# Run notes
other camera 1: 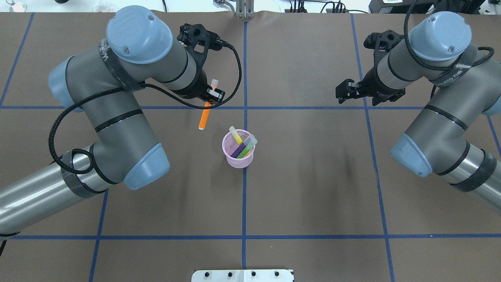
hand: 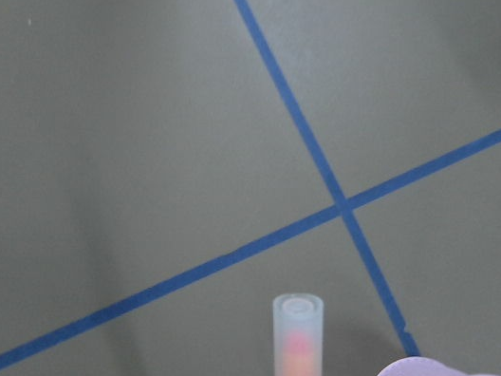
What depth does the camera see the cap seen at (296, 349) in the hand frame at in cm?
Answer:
around 15.1 centimeters
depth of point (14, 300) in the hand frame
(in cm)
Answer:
around 33.1 centimeters
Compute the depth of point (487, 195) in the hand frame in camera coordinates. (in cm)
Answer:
around 35.5 centimeters
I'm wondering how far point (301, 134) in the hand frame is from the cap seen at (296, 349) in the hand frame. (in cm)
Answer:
around 23.6 centimeters
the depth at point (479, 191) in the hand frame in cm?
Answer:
around 35.5 centimeters
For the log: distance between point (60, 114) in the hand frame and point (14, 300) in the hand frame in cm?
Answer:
around 14.8 centimeters
